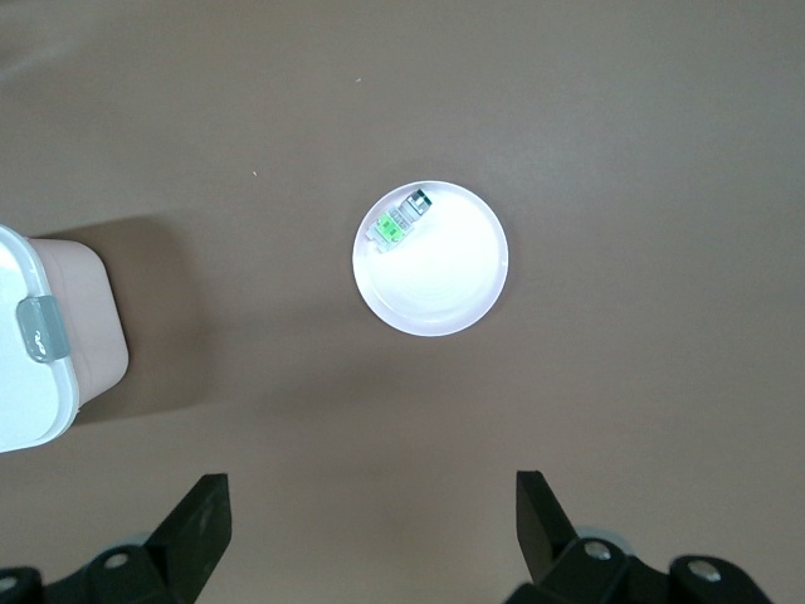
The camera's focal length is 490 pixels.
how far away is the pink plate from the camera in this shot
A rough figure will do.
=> 0.60 m
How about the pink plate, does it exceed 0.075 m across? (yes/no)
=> Yes
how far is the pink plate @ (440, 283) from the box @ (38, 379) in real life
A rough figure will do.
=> 0.44 m
